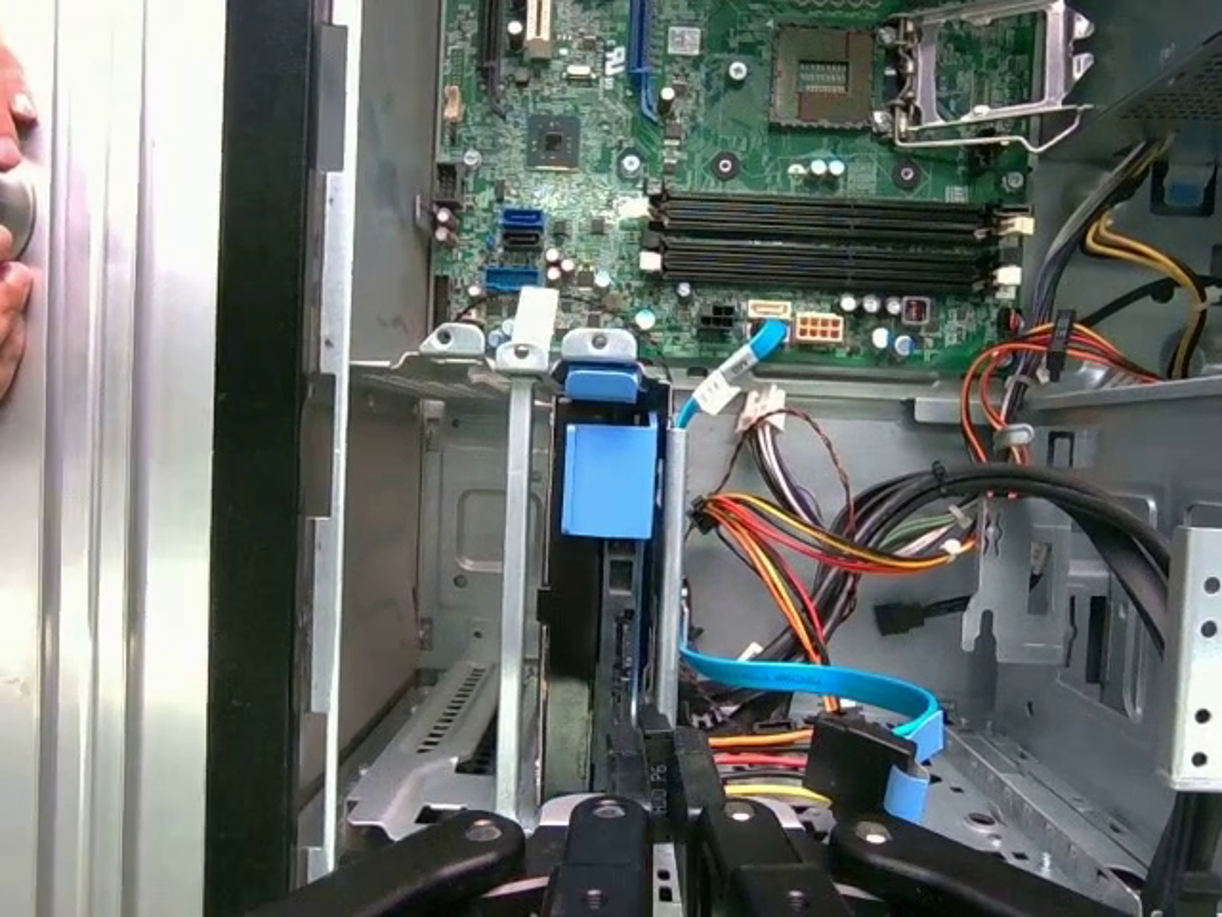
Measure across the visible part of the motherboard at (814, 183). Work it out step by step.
Physical span: about 24.4 cm
Endpoints: (436, 175), (1026, 188)
Span in the image = sqrt((1026 - 436)^2 + (188 - 175)^2) = 590 px
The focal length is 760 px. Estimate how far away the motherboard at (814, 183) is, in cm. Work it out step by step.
Distance from the camera = focal length * physical span / span in the image = 760 * 24.4 / 590 = 31.4 cm
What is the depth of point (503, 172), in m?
0.315
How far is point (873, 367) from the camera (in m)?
0.318
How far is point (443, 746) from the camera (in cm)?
23.2
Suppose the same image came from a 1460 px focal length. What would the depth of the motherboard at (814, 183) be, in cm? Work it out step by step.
Distance from the camera = focal length * physical span / span in the image = 1460 * 24.4 / 590 = 60.4 cm
